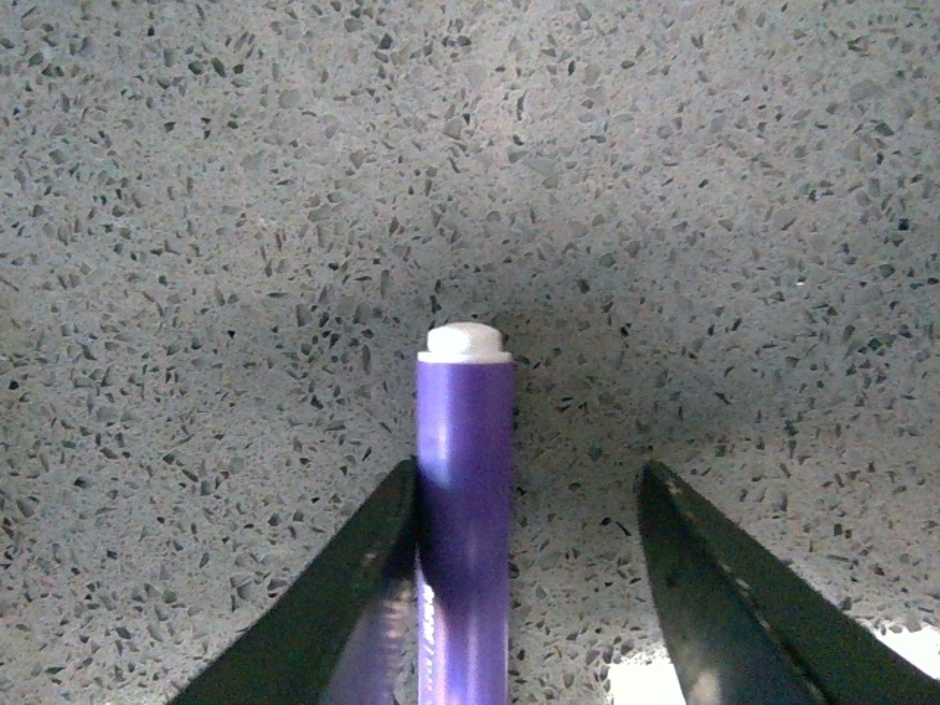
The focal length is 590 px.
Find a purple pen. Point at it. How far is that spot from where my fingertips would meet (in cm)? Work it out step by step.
Where the fingertips would meet: at (521, 484), depth: about 10.2 cm
Purple pen: at (464, 367), depth: about 8.8 cm
Forward = object depth - fingertip depth = 8.8 - 10.2 = -1.4 cm
Right of the fingertips: about -1.0 cm
Down from the fingertips: about -2.0 cm
Straight-line distance = sqrt(forward^2 + right^2 + down^2) = sqrt((-1.4)^2 + (-1.0)^2 + (-2.0)^2) = 2.6 cm
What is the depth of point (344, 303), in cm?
10.3
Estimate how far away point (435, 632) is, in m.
0.093
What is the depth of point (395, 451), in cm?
10.3
